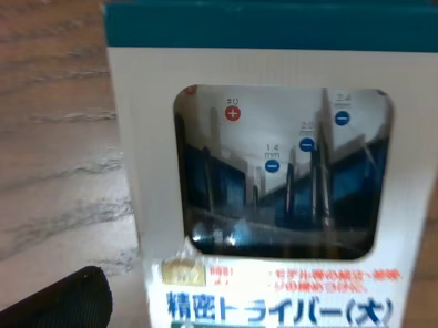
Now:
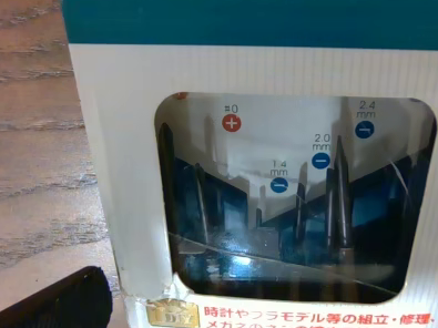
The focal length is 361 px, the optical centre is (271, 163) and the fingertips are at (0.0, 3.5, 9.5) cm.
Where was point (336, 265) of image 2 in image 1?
[320, 231]
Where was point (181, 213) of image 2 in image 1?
[190, 188]
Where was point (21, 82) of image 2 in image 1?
[57, 81]
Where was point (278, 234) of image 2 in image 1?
[272, 206]
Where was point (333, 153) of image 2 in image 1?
[316, 138]
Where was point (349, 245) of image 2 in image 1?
[331, 215]
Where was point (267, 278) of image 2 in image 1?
[262, 242]
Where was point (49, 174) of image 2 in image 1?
[76, 160]
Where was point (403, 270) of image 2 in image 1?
[373, 233]
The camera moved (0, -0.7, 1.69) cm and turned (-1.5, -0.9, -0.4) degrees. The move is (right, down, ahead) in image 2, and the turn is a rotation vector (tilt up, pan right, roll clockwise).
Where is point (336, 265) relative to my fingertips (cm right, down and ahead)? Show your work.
Same point in image 1: (320, 231)
Lens distortion: small
With the camera's turn undone = (320, 231) rotated by (1.5, 0.9, 0.4) degrees = (325, 222)
Parallax in y = 222 - 265 = -43 px
Pixels from centre = 222 - 163 = 59 px
Depth = (focal length · move down - pixels from centre · move ahead) / parallax = (361 · (-0.7) - 59 · 1.69) / (-43) = (-252.7 - 99.71) / (-43) = -352.41 / (-43) = 8.2 cm
Right of the camera = (x - centre x) · depth / focal length = (336 - 271) · 8.2 / 361 = 1.5 cm
Down from the camera = (y - centre y) · depth / focal length = (265 - 163) · 8.2 / 361 = 2.3 cm
From the fingertips = (right, down, depth) - fingertips = (1.5, 2.3, 8.2) - (0.0, 3.5, 9.5) = (1.5, -1.2, -1.3) cm
Would the fingertips close on that exact spot? maybe
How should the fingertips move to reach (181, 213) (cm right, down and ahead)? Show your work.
Same point in image 1: (190, 188)
Lens distortion: small
With the camera's turn undone = (190, 188) rotated by (1.5, 0.9, 0.4) degrees = (196, 178)
Parallax in y = 178 - 213 = -35 px
Pixels from centre = 178 - 163 = 15 px
Depth = (focal length · move down - pixels from centre · move ahead) / parallax = (361 · (-0.7) - 15 · 1.69) / (-35) = (-252.7 - 25.35) / (-35) = -278.05 / (-35) = 7.9 cm
Right of the camera = (x - centre x) · depth / focal length = (181 - 271) · 7.9 / 361 = -2.0 cm
Down from the camera = (y - centre y) · depth / focal length = (213 - 163) · 7.9 / 361 = 1.1 cm
From the fingertips = (right, down, depth) - fingertips = (-2.0, 1.1, 7.9) - (0.0, 3.5, 9.5) = (-2.0, -2.4, -1.6) cm
Would the fingertips close on that exact spot? no
